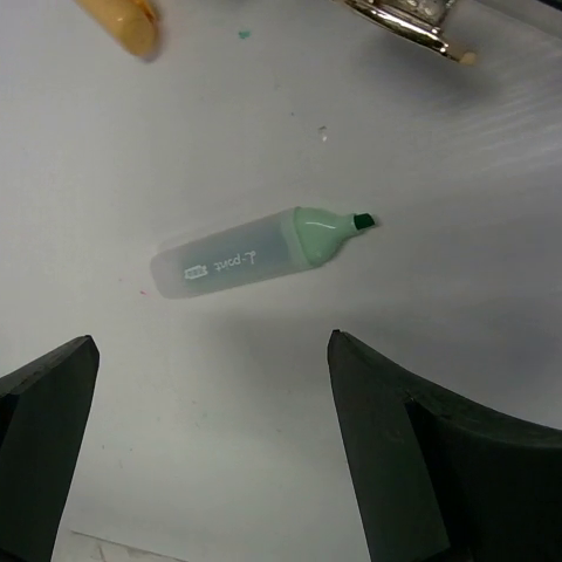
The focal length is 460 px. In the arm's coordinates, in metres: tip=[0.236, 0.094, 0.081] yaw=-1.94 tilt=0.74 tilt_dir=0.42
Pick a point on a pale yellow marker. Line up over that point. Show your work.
Pale yellow marker: pixel (130, 20)
Going straight down, the gripper lands at: (289, 288)
Error right in the image ~ -0.053 m
Error up in the image ~ 0.100 m
Image right, in the arm's axes = (cos(yaw), sin(yaw)) = (cos(-1.94), sin(-1.94)) = (-0.361, -0.933)
Image up, in the arm's axes = (-sin(yaw), cos(yaw)) = (0.933, -0.361)
Move = error right * image right + error up * image up = -0.053 * (-0.361, -0.933) + 0.100 * (0.933, -0.361) = (0.112, 0.013) m
Target = tip + move = (0.236, 0.094) + (0.112, 0.013) = (0.348, 0.107) m
Length of the move = sqrt(0.112**2 + 0.013**2) = 0.113 m
Lined up to begin with (within 0.02 m)? 0.113 >= 0.02, so no
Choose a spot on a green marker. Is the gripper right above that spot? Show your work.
Green marker: pixel (300, 239)
Going straight down, the gripper lands at: (289, 288)
Error right in the image ~ 0.006 m
Error up in the image ~ 0.023 m
Image right, in the arm's axes = (cos(yaw), sin(yaw)) = (cos(-1.94), sin(-1.94)) = (-0.361, -0.933)
Image up, in the arm's axes = (-sin(yaw), cos(yaw)) = (0.933, -0.361)
Move = error right * image right + error up * image up = 0.006 * (-0.361, -0.933) + 0.023 * (0.933, -0.361) = (0.019, -0.014) m
Target = tip + move = (0.236, 0.094) + (0.019, -0.014) = (0.255, 0.080) m
Length of the move = sqrt(0.019**2 + (-0.014)**2) = 0.024 m
Lined up (within 0.02 m)? 0.024 >= 0.02, so no
